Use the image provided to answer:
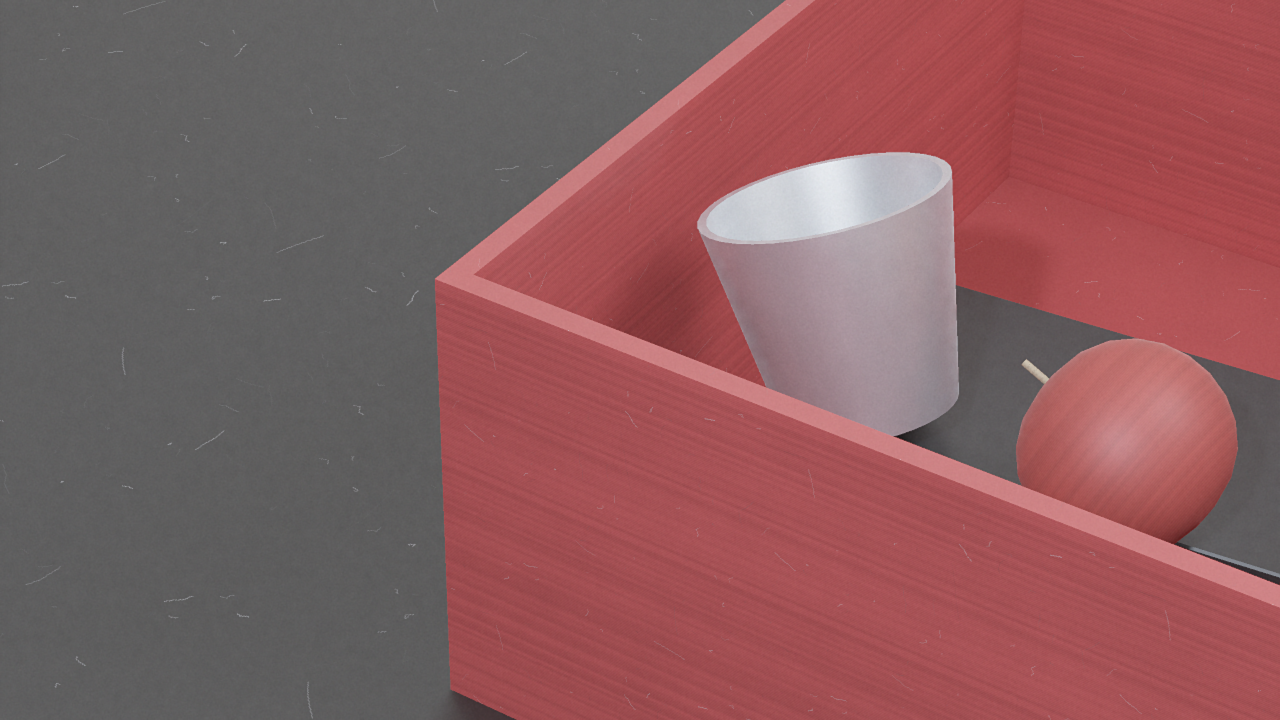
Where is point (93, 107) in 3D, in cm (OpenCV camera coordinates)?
(-24.0, -11.1, 138.0)

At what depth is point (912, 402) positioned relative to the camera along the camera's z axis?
1025 mm

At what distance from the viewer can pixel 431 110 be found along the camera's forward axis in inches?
54.34

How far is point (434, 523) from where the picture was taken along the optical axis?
1146mm

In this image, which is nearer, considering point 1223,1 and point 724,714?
point 724,714

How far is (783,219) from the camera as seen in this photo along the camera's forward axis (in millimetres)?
1070

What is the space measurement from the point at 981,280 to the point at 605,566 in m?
0.327

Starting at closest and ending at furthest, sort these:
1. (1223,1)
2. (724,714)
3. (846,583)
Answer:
1. (846,583)
2. (724,714)
3. (1223,1)

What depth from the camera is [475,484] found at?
1012 mm

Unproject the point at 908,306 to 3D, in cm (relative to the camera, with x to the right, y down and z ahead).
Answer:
(8.6, -1.7, 101.1)

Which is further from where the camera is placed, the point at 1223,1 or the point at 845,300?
the point at 1223,1

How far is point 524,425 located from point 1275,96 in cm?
40.4

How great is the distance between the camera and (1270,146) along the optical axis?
1.252 m

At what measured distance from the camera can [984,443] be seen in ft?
3.478

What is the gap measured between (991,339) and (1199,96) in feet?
0.662

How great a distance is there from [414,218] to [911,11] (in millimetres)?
241

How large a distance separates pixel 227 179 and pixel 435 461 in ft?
0.716

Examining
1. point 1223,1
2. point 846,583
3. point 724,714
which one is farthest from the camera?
point 1223,1

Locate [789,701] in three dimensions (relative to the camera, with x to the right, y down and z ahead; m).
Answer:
(0.047, 0.107, 0.979)

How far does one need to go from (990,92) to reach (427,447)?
284mm

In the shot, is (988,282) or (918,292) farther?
(988,282)

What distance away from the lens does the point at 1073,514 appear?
88.1 cm

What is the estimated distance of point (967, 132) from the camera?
1279mm
